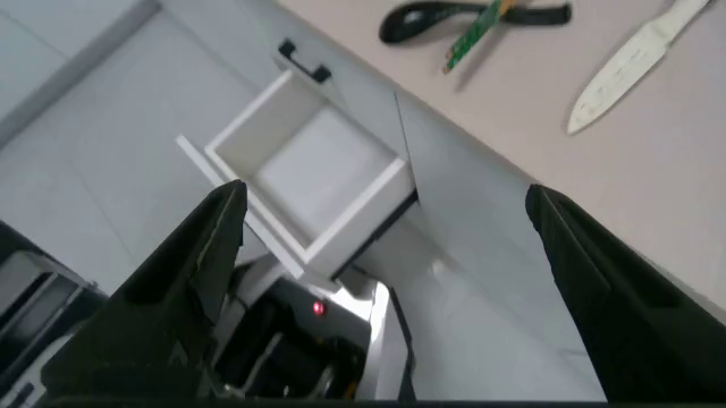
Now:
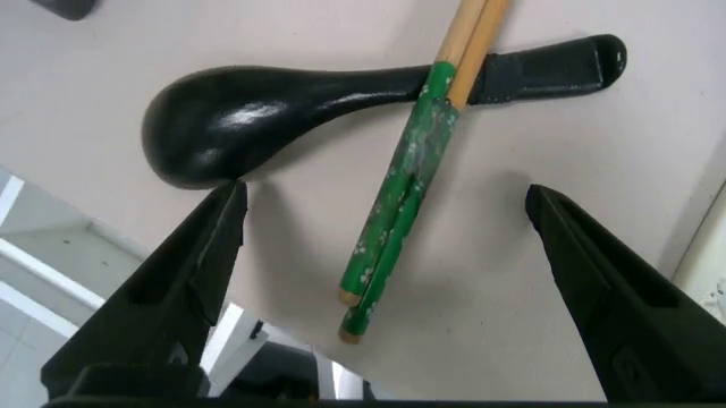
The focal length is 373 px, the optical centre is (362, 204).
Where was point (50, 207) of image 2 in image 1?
[246, 137]
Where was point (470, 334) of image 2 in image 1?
[491, 111]
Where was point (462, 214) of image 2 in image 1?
[498, 67]
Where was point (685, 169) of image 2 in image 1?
[609, 63]
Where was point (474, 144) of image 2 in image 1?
[509, 43]
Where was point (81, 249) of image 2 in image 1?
[247, 175]
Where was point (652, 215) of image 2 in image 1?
[589, 78]
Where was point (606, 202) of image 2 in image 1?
[567, 71]
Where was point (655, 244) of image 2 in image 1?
[588, 88]
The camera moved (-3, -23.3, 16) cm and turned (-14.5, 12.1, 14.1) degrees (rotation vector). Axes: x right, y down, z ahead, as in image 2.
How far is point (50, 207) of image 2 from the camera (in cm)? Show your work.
In image 1: (246, 137)
Lens distortion: small
With the camera's turn undone = (246, 137) rotated by (14.5, -12.1, -14.1) degrees = (110, 68)
Disparity in y = 68 − 207 = -139 px
Pixels from centre = 68 − 204 = -136 px
Depth = (focal length × move down − pixels from centre × move ahead) ÷ disparity = (373 × (-23.3) − (-136) × 16) ÷ (-139) = (-8690.9 − (-2176)) ÷ (-139) = -6514.9 ÷ (-139) = 46.9 cm
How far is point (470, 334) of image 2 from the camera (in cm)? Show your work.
In image 1: (491, 111)
Lens distortion: small
With the camera's turn undone = (491, 111) rotated by (14.5, -12.1, -14.1) degrees = (377, -13)
Disparity in y = -13 − 334 = -347 px
Pixels from centre = -13 − 204 = -217 px
Depth = (focal length × move down − pixels from centre × move ahead) ÷ disparity = (373 × (-23.3) − (-217) × 16) ÷ (-347) = (-8690.9 − (-3472)) ÷ (-347) = -5218.9 ÷ (-347) = 15.0 cm
